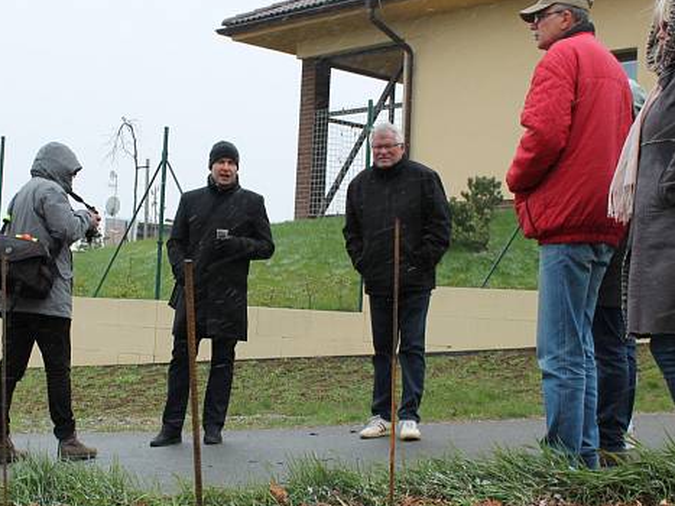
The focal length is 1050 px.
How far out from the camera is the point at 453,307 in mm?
11039

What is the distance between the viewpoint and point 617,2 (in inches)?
609

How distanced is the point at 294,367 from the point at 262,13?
9843mm

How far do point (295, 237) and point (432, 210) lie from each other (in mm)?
9278

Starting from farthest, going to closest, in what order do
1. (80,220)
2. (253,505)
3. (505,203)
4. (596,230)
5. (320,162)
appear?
1. (320,162)
2. (505,203)
3. (80,220)
4. (596,230)
5. (253,505)

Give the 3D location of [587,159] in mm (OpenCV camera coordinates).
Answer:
(1050, -392, 4563)

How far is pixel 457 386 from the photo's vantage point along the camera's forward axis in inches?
362

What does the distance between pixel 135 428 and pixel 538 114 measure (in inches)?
194

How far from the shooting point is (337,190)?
17.4 meters

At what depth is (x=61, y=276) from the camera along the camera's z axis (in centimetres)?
582

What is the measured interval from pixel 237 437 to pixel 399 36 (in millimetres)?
11991

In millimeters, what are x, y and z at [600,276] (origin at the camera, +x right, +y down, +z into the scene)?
(1134, 105, 4676)

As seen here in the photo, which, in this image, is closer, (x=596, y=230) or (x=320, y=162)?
(x=596, y=230)

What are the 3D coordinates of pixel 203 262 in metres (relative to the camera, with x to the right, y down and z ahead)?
(-0.85, 0.06, 6.63)

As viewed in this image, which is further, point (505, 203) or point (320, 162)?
point (320, 162)

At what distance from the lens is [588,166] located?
4559mm

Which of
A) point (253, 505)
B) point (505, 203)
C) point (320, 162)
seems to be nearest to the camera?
point (253, 505)

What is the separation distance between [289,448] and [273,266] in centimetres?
781

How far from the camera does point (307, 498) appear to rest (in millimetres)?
3834

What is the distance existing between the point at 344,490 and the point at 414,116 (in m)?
14.2

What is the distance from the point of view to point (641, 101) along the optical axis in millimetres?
5737

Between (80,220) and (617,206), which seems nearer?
(617,206)

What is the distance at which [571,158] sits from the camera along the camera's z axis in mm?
4577
